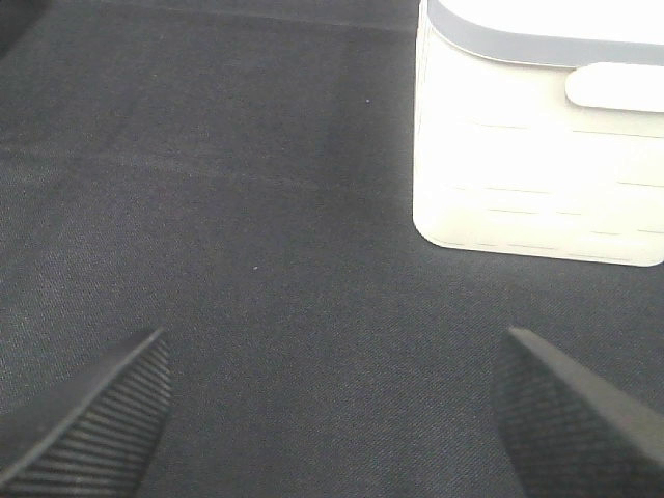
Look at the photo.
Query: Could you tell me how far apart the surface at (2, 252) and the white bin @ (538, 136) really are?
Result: ~0.432 meters
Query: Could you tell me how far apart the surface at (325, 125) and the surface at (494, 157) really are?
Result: ~0.246 meters
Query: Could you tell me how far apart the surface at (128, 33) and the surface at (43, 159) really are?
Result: ~0.234 meters
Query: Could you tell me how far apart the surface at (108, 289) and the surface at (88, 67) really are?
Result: ~0.326 meters
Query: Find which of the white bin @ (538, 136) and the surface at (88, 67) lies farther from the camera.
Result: the surface at (88, 67)
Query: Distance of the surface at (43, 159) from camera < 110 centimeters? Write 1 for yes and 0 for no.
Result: 1
